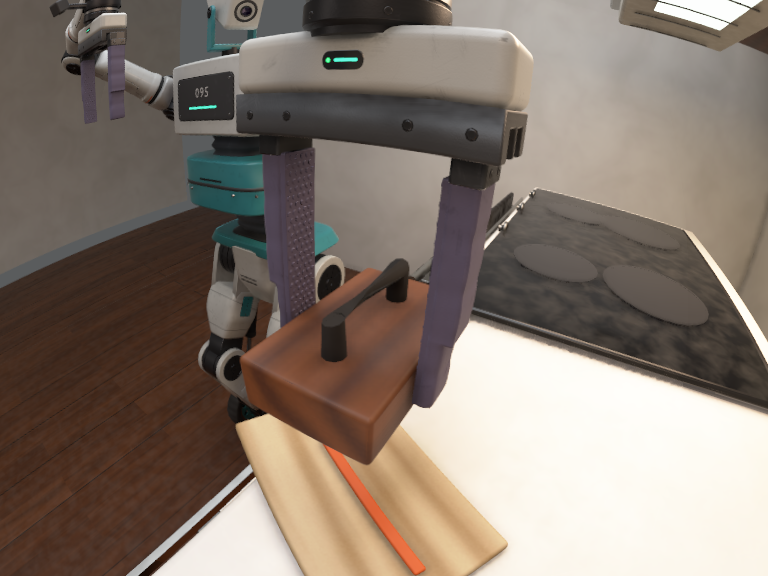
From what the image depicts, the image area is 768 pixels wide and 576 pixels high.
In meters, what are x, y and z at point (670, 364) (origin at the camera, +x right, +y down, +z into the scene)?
(0.384, 0.103, 0.414)

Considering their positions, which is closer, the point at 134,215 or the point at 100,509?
the point at 100,509

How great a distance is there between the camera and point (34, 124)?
2234 millimetres

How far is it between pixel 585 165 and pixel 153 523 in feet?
7.750

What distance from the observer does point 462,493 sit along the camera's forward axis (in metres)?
0.286

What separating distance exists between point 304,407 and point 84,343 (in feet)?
7.439

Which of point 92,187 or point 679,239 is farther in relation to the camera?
point 92,187

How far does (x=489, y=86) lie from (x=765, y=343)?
810 mm

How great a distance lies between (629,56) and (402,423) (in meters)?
1.945

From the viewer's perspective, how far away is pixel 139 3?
262.2 centimetres

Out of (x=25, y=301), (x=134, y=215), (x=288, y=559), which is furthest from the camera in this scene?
(x=134, y=215)

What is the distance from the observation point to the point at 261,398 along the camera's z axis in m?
0.192

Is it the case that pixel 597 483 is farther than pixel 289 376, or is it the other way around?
pixel 597 483

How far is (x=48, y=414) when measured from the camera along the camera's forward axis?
123.6cm

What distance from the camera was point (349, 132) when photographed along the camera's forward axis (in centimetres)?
14.3

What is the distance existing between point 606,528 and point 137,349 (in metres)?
2.107

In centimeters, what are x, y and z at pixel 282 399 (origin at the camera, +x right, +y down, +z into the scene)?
(-5.0, 5.5, 18.1)

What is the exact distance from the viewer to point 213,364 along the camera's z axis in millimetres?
1058

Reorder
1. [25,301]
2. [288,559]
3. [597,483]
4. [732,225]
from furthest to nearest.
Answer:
[25,301] → [732,225] → [597,483] → [288,559]

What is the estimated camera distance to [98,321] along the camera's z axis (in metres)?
1.906

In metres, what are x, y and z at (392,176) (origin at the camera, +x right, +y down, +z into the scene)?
(0.051, -0.668, 2.258)

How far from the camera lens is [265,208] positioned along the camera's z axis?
0.197m

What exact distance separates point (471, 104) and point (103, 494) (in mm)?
1580
